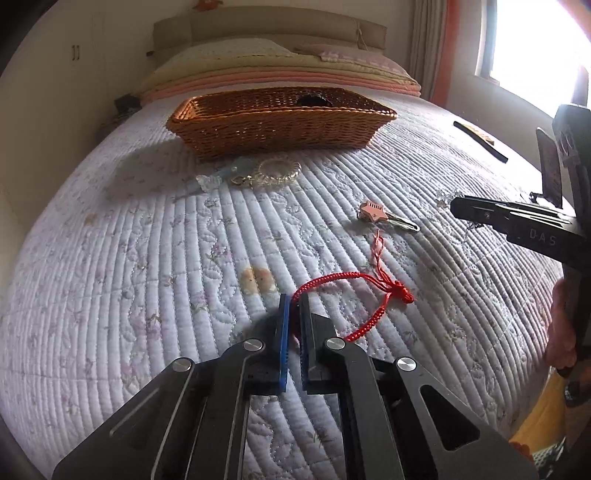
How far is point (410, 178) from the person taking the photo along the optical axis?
24.1 centimetres

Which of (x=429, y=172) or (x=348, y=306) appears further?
(x=429, y=172)

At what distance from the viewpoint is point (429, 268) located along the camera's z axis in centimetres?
14.9

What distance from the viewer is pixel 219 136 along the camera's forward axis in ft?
0.703

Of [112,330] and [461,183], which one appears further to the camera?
[461,183]

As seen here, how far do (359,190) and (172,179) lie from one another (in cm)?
20.0

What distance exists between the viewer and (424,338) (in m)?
0.112

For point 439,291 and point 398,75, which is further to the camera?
point 398,75

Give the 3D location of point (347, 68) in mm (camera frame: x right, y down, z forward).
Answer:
(297, -1002, 987)

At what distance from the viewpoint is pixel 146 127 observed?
15.68 inches

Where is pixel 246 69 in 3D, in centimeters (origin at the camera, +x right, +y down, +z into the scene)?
(-24.4, -87.0, 86.5)

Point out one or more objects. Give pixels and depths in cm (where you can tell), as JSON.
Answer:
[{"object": "clear beaded bracelet", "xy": [277, 171]}, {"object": "wicker basket", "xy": [280, 129], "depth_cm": 22.8}, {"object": "red cord bracelet", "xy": [347, 291]}, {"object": "dark comb-like strip", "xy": [480, 142]}, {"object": "pale clip", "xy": [218, 177], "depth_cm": 20.9}, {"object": "quilt", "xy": [110, 258], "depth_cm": 14.1}]

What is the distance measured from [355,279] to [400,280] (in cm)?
3.3

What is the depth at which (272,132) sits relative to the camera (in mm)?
229

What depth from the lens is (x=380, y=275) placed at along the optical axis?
143 millimetres

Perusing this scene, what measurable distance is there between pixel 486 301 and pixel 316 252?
0.471ft

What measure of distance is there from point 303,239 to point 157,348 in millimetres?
121

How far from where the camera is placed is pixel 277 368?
7.0 cm
